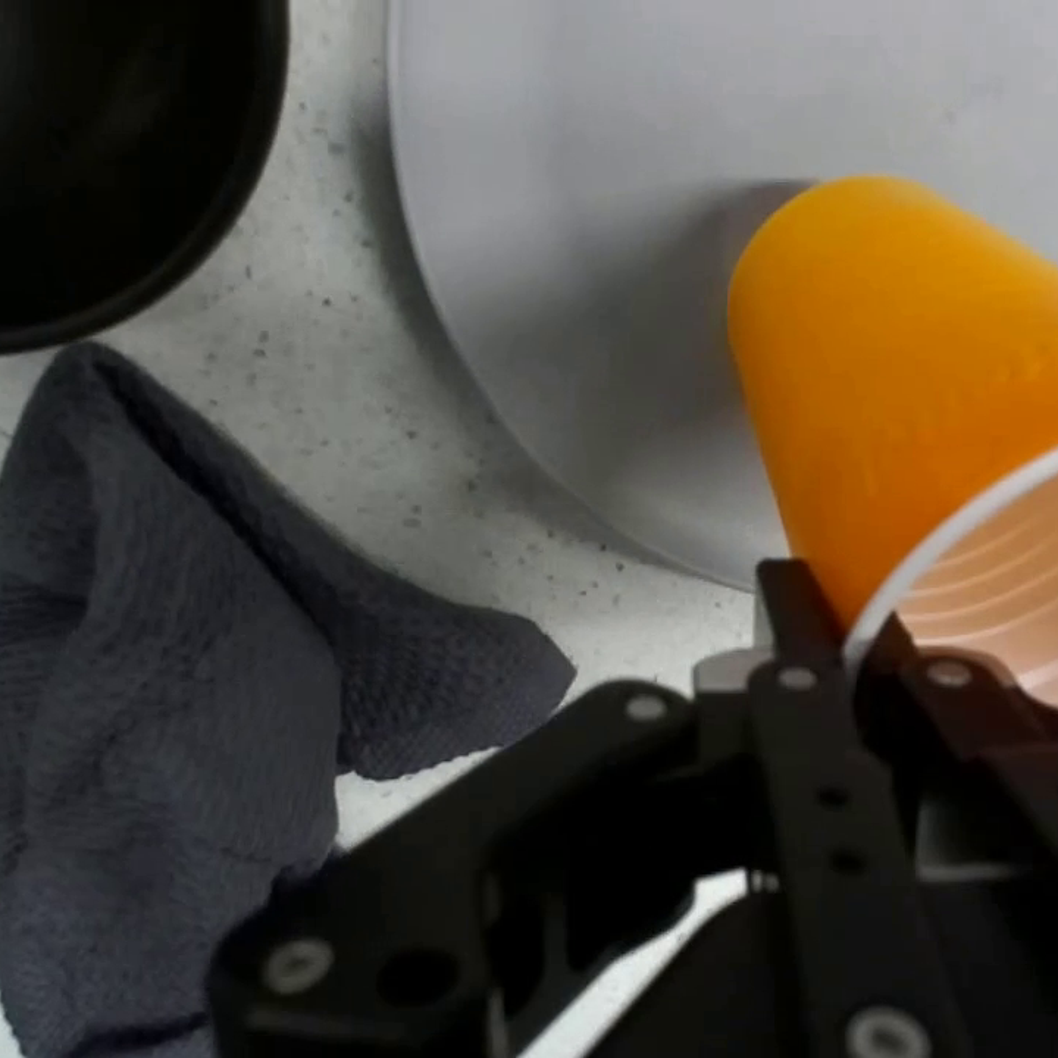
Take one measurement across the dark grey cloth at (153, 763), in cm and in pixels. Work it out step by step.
Physical size ≈ 14.4 cm
Opposite edges: (1, 998), (312, 520)
Size in pixels = sqrt((312 - 1)^2 + (998 - 520)^2) = 570 px
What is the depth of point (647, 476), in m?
0.28
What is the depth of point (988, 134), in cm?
24.9
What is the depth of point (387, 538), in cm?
29.0
